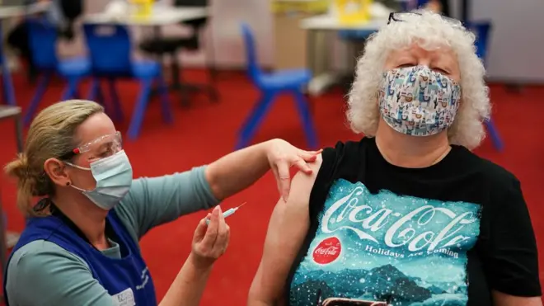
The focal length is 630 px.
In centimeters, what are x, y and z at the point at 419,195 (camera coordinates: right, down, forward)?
(37, 11, 157)

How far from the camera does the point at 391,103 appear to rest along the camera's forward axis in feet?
5.40

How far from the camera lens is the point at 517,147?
4840 millimetres

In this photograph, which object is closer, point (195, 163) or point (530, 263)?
point (530, 263)

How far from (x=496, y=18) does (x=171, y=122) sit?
3.61 meters

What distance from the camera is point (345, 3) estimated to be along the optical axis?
5367 mm

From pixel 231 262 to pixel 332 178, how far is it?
5.29ft

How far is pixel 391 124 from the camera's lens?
164 centimetres

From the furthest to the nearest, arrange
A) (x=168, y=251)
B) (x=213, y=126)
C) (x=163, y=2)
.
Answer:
(x=163, y=2), (x=213, y=126), (x=168, y=251)

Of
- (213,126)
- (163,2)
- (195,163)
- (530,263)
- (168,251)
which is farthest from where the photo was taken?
(163,2)

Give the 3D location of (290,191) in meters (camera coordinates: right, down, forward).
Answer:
(0.05, 0.10, 1.67)

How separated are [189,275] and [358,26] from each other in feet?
13.2

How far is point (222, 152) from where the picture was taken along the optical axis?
195 inches

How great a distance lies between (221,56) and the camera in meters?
8.12

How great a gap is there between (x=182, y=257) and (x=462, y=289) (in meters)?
2.00

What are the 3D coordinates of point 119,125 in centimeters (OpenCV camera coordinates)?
(-142, -25, 589)

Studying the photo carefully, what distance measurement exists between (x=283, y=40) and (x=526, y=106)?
262 centimetres

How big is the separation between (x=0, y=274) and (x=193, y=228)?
1.02 metres

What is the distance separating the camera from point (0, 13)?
6.09 meters

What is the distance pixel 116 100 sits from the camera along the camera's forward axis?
235 inches

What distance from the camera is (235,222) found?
11.8 feet

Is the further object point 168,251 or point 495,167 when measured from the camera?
point 168,251

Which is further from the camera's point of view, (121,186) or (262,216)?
(262,216)
